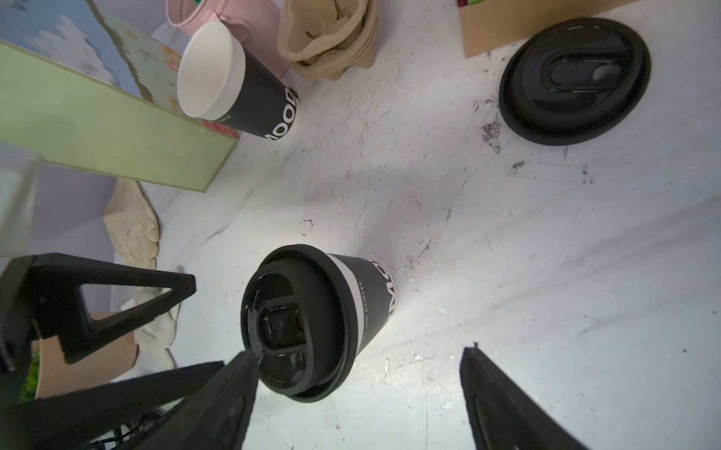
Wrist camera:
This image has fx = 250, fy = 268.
> For the coffee and the open cup to be equally far from the camera by moving only the open cup, should the open cup go away from the camera or toward the camera?
Toward the camera.
> Towing the coffee and the open cup away from the lens together, is the open cup the trailing one?
No.
